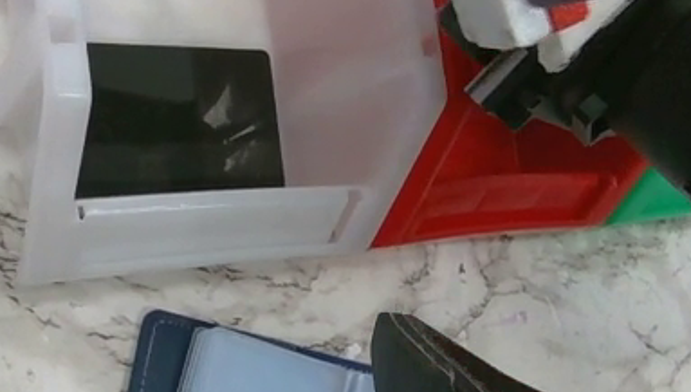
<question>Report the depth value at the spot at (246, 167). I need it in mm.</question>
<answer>285 millimeters</answer>
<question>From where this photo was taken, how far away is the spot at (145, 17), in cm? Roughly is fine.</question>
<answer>27 centimeters</answer>
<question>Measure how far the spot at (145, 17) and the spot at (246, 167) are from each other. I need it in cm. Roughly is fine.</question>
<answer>6 centimeters</answer>
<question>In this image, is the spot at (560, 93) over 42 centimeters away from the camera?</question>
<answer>no</answer>
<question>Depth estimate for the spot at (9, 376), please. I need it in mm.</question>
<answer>227 millimeters</answer>
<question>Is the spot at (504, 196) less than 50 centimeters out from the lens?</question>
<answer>yes</answer>
